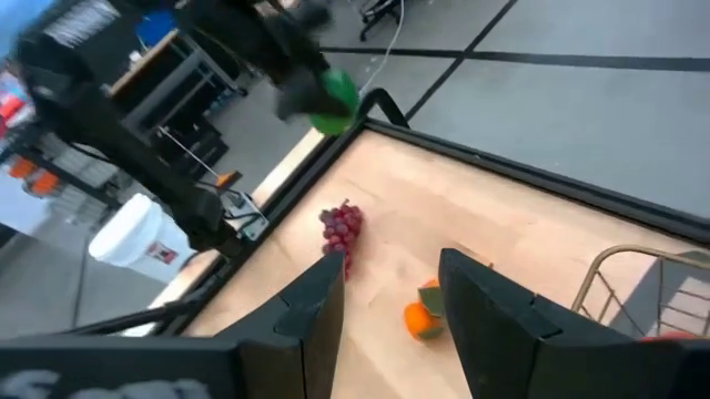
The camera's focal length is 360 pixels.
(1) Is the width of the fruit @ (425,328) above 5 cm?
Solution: no
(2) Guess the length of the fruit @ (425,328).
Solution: 4.4 cm
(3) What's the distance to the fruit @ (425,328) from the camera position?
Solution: 39.1 cm
